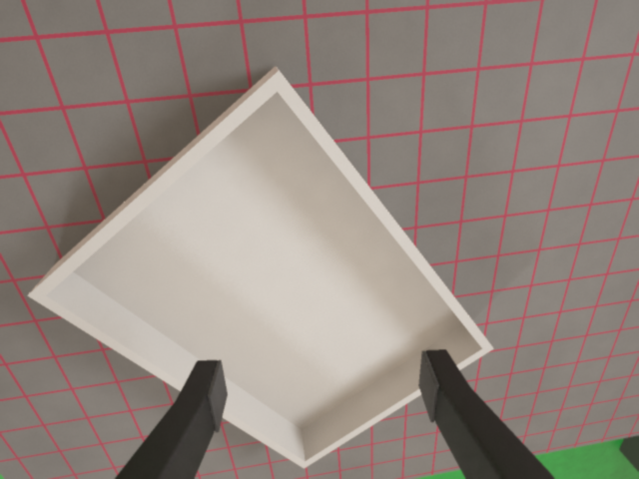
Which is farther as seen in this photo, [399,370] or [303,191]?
[399,370]

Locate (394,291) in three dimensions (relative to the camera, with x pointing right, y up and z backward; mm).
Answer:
(48, -34, -248)

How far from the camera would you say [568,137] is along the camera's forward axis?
21.8 centimetres

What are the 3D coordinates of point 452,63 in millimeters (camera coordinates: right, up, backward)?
(66, 87, -191)

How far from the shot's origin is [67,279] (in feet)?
0.667

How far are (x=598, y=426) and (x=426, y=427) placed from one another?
17.4 cm

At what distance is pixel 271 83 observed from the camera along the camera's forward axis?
15.7cm

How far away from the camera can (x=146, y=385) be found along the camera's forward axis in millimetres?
258

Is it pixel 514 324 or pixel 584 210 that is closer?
pixel 584 210

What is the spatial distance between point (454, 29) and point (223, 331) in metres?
0.210

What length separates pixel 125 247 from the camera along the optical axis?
0.208 metres

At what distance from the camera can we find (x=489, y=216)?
9.26 inches

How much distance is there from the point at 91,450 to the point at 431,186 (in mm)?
298

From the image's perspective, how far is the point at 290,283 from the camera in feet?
0.766

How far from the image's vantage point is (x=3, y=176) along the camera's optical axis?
185 millimetres

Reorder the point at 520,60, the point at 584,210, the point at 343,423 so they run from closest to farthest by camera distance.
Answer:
the point at 520,60
the point at 584,210
the point at 343,423

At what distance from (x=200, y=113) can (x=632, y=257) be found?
0.967ft
